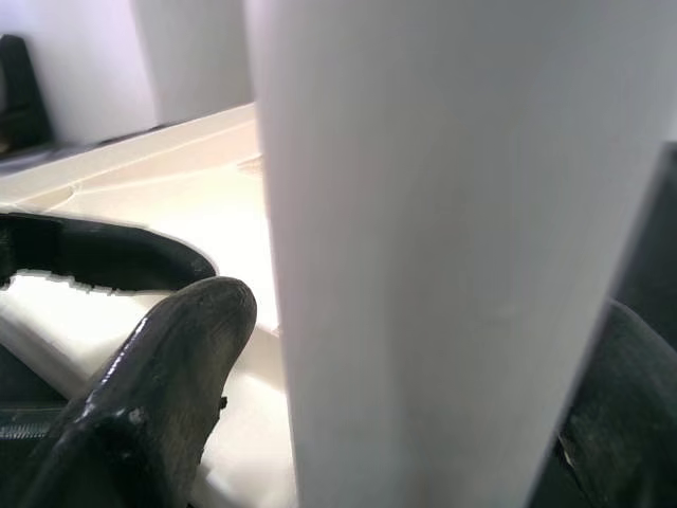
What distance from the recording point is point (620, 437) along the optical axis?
0.205ft

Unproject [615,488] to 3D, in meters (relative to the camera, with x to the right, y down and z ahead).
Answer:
(0.041, 0.035, 0.063)

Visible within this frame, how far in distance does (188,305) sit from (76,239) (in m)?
0.11

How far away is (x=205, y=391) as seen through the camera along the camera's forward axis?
2.86 inches

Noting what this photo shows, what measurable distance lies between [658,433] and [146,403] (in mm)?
69

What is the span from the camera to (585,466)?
69 millimetres

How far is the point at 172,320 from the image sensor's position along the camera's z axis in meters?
0.07

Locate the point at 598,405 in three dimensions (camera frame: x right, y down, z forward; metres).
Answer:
(0.040, 0.024, 0.065)

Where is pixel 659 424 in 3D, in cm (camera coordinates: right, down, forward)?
(4.3, 2.3, 5.8)

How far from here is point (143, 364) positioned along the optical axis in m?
0.06

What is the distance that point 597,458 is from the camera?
66mm

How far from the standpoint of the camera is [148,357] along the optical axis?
6.2 cm

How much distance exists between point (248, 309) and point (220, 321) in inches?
0.42

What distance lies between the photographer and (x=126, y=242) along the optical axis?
0.16 metres

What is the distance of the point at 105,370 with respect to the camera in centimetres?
6.3

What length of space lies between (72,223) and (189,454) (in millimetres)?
116
